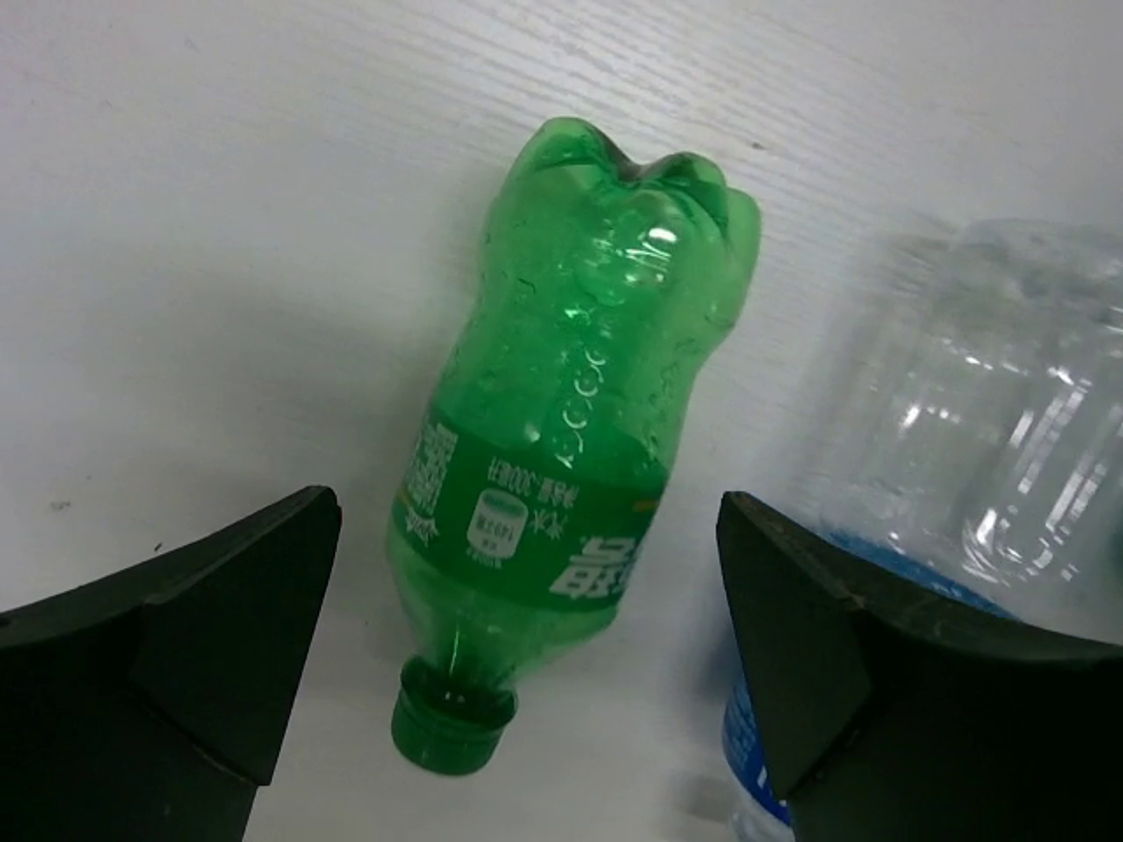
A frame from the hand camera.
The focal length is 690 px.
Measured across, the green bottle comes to 54 mm.
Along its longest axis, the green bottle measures 153 mm.
